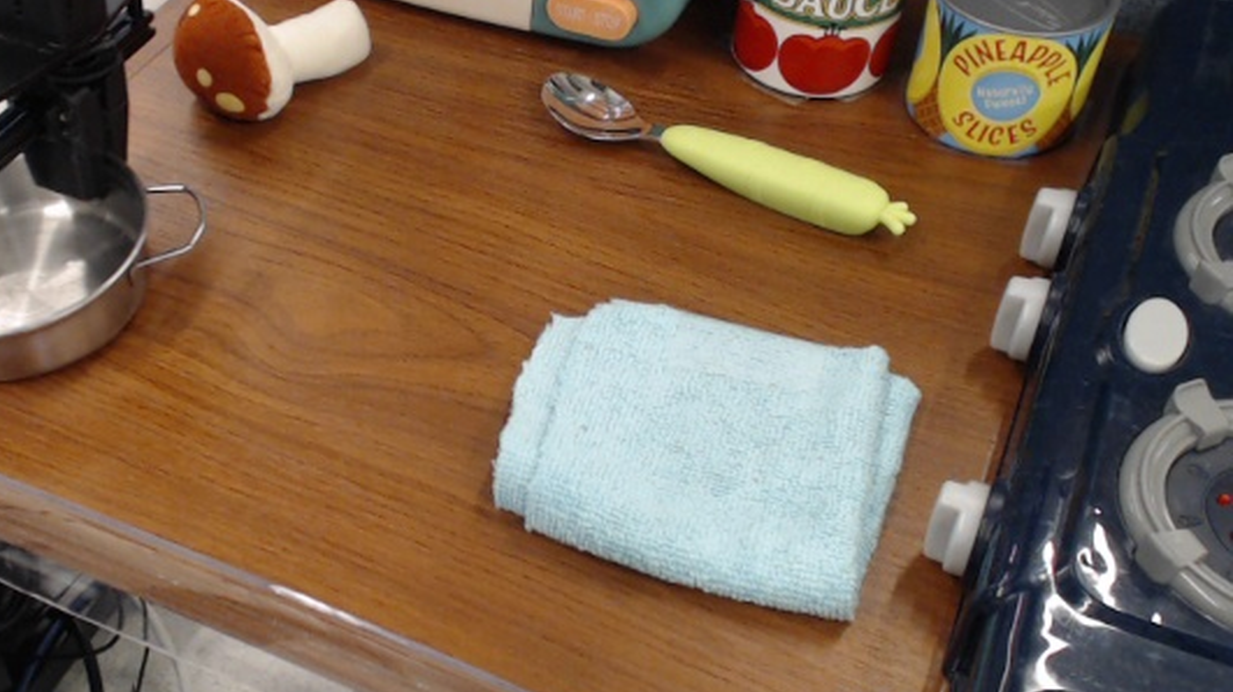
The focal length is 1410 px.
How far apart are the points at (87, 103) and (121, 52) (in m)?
0.026
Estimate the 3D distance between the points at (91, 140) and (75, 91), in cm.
2.2
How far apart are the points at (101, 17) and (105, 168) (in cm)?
6.4
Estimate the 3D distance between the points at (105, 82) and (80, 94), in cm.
2.0
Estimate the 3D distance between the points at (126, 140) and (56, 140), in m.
0.037
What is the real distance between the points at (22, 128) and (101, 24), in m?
0.046
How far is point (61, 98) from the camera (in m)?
0.476
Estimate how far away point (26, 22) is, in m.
0.468
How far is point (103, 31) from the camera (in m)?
0.485
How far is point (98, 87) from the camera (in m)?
0.503
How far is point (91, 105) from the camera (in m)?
0.489
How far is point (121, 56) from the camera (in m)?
0.500
